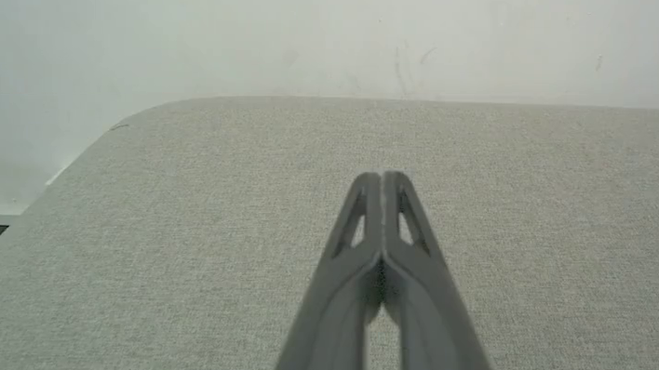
The spot at (134, 11) appears at a camera distance of 60.7 cm.
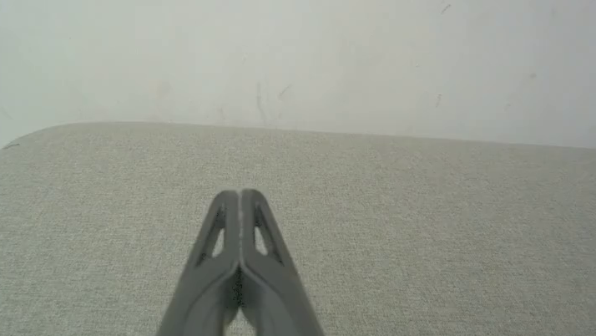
The spot at (245, 134) appears at a camera distance of 44.6 cm.
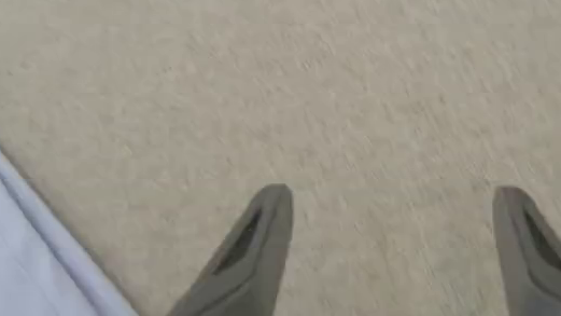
The spot at (557, 17) appears at a camera distance of 19.2 cm.
